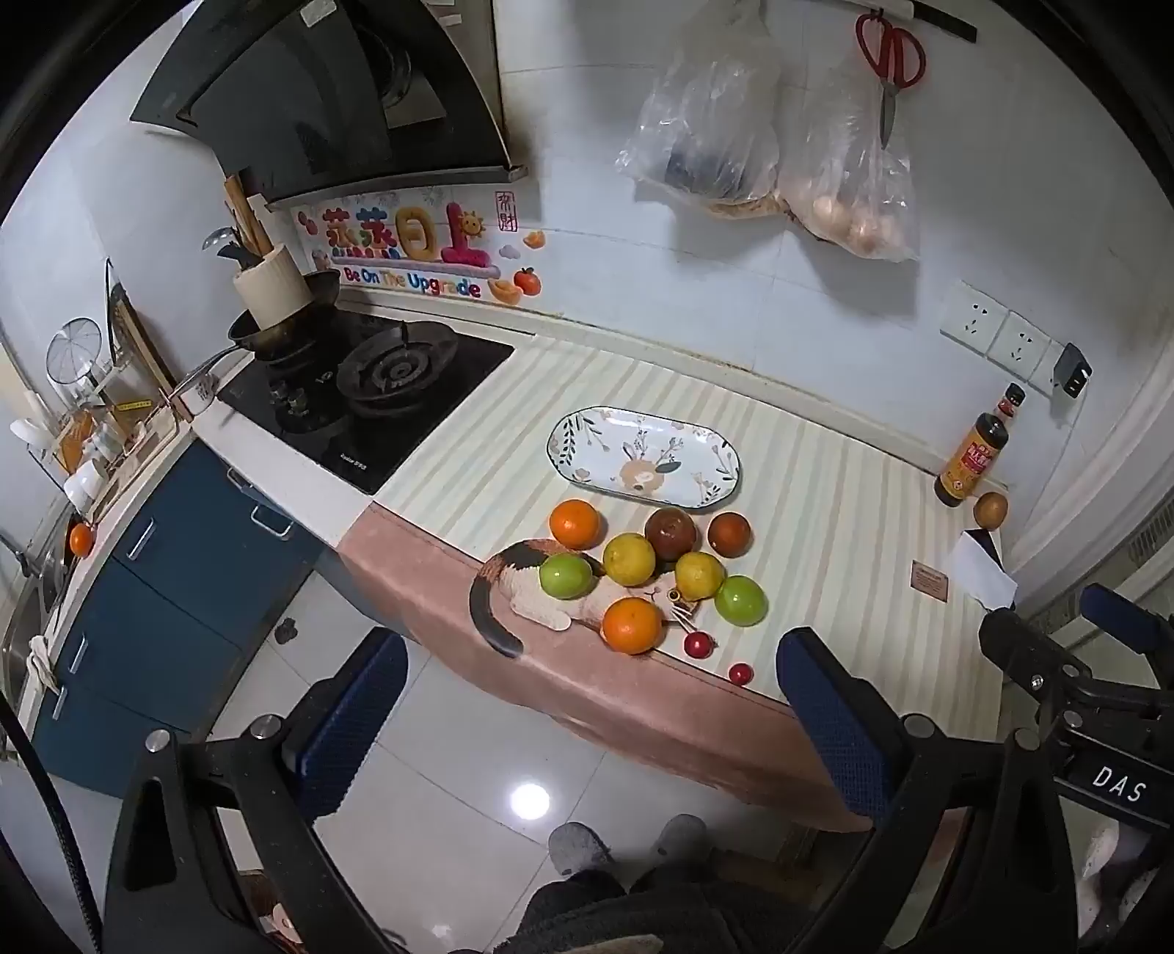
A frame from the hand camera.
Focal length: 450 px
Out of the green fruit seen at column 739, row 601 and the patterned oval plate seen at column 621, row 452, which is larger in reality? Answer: patterned oval plate
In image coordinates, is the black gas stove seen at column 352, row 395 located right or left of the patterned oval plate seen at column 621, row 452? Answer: left
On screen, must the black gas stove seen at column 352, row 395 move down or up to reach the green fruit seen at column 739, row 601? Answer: down
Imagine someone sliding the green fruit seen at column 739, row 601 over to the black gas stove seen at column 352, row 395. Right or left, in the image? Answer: left
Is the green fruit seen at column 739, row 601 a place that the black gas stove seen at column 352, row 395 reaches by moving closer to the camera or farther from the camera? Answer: closer
